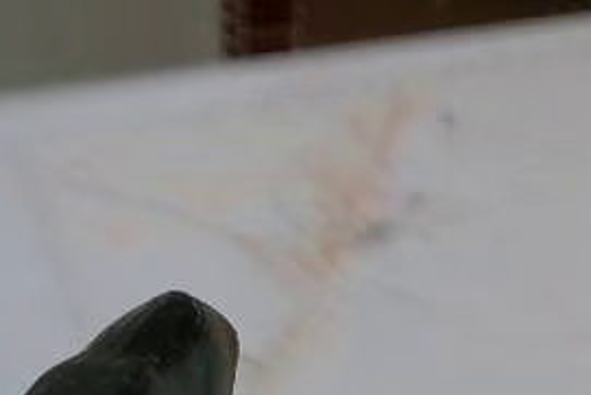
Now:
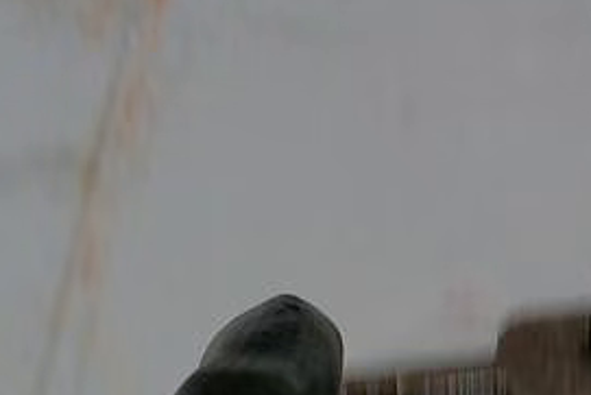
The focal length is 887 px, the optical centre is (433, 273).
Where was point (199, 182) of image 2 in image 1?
[323, 391]
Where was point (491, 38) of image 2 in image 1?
[537, 331]
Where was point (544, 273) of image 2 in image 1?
out of view
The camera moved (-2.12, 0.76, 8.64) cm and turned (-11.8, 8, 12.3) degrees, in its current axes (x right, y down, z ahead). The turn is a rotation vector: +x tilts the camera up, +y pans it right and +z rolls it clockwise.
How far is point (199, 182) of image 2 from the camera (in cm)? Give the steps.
Match in image 1: (323, 391)
Lens distortion: small
With the camera's turn undone = (323, 391) rotated by (11.8, -8, -12.3) degrees = (205, 244)
Shift in y = 244 − 182 = 62 px
Pixels from centre = 244 − 273 = -29 px
Depth = (focal length × move down − pixels from centre × move ahead) ÷ shift = (887 × 0.76 − (-29) × 8.64) ÷ 62 = (674.12 − (-250.56)) ÷ 62 = 924.68 ÷ 62 = 14.9 cm
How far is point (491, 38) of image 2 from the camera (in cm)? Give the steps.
Match in image 1: (537, 331)
Lens distortion: small
With the camera's turn undone = (537, 331) rotated by (11.8, -8, -12.3) degrees = (404, 138)
Shift in y = 138 − 38 = 100 px
Pixels from centre = 138 − 273 = -135 px
Depth = (focal length × move down − pixels from centre × move ahead) ÷ shift = (887 × 0.76 − (-135) × 8.64) ÷ 100 = (674.12 − (-1166.4)) ÷ 100 = 1840.52 ÷ 100 = 18.4 cm
